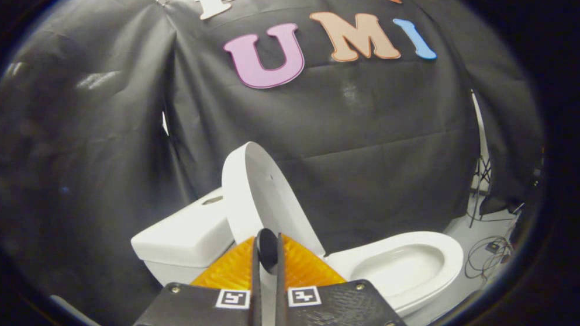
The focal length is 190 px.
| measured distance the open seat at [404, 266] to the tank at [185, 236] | 57.5 centimetres. |
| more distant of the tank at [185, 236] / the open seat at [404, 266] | The open seat. |
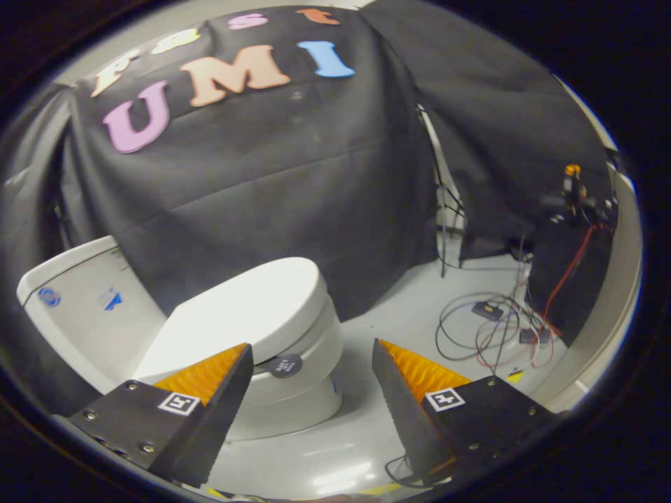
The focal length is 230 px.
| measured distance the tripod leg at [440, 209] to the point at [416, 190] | 29.1 centimetres. |
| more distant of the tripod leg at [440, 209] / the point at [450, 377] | The tripod leg at [440, 209]. |
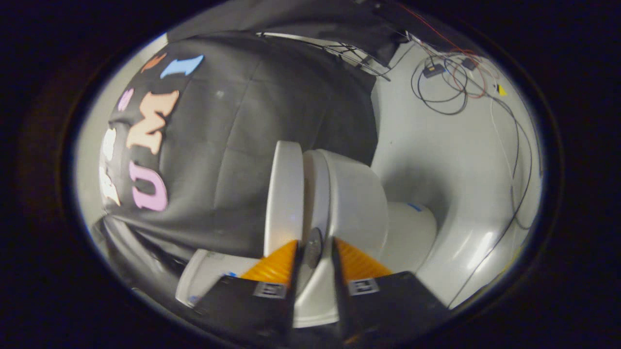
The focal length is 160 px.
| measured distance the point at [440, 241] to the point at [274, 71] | 103.2 centimetres. |
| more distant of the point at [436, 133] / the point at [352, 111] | The point at [352, 111]. |
